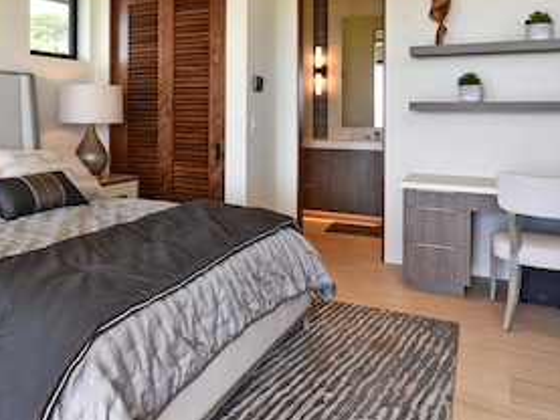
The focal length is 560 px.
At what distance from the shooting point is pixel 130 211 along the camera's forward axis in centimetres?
300

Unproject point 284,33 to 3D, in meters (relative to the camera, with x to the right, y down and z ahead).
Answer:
(0.02, -1.59, 4.92)

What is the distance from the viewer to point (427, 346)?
3301mm

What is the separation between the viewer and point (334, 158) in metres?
6.75

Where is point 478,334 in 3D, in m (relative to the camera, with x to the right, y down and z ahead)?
(1.05, 0.65, 3.54)

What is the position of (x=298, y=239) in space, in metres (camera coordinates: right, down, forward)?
(0.07, 0.14, 3.12)

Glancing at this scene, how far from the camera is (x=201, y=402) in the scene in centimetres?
217

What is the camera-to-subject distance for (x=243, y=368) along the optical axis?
8.32 ft

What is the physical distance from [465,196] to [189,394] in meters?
2.65

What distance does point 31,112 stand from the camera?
3.89m

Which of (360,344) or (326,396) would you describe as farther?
(360,344)

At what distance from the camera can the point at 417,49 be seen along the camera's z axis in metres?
4.32

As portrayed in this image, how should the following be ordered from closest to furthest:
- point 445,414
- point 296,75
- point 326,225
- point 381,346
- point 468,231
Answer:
point 445,414
point 381,346
point 468,231
point 296,75
point 326,225

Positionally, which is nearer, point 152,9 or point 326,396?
point 326,396

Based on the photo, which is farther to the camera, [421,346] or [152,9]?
[152,9]

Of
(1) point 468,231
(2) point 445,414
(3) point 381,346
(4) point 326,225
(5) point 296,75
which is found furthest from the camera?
(4) point 326,225

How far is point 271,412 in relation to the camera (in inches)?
98.0

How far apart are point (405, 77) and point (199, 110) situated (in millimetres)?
1648

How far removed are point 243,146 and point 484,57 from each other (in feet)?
6.18

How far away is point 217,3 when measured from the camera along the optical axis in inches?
169

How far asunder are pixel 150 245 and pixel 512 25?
10.8ft

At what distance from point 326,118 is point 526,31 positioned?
112 inches

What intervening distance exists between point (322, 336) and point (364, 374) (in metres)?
0.45
